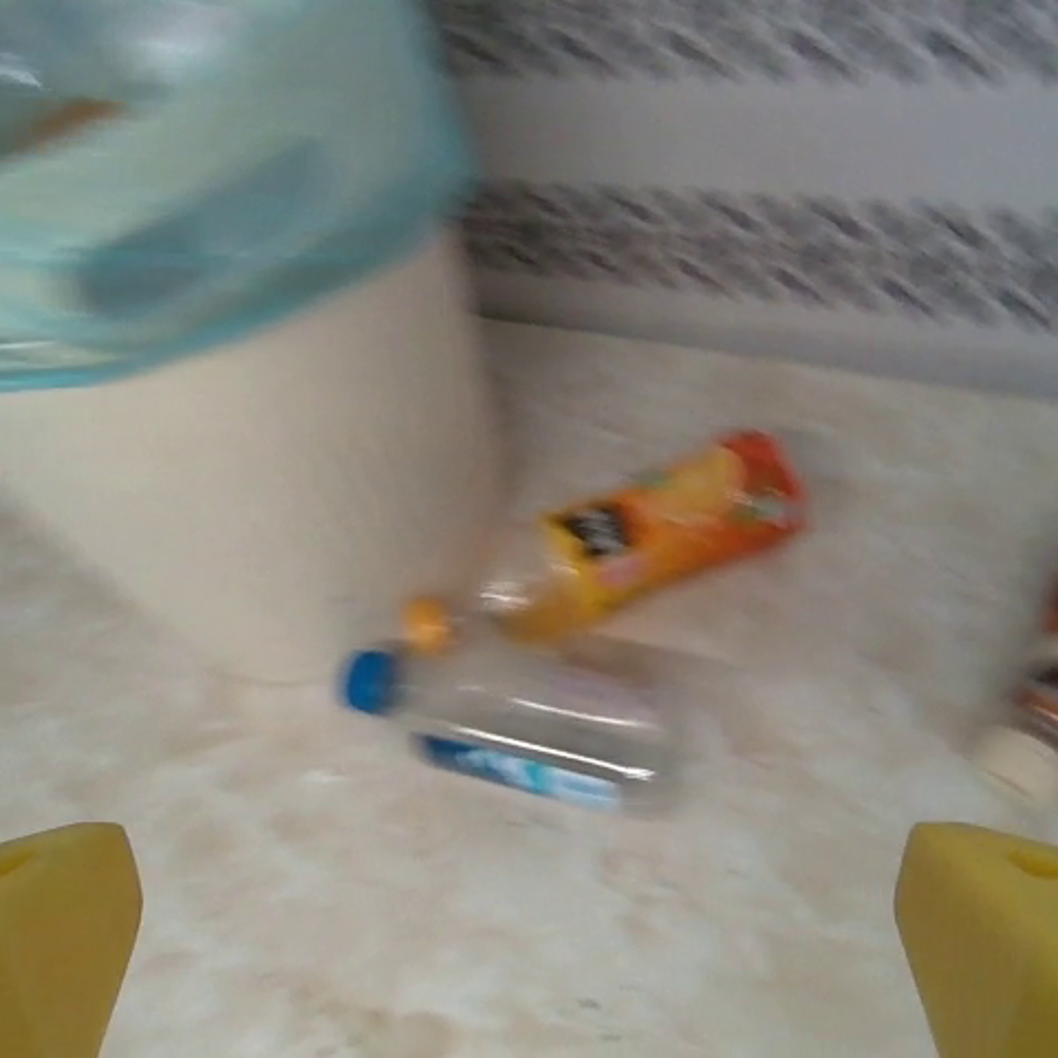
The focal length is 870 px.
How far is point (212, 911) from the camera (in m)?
0.399
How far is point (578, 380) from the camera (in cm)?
56.7
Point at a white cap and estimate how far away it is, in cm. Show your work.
Position in the image: (1021, 761)
Opposite edges: (1008, 792), (1035, 739)
Span in the image = sqrt((1035 - 1008)^2 + (792 - 739)^2) = 59 px
Real span: about 2.4 cm
Depth = focal length * real span / span in the image = 870 * 2.4 / 59 = 35.4 cm
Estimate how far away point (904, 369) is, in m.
0.524
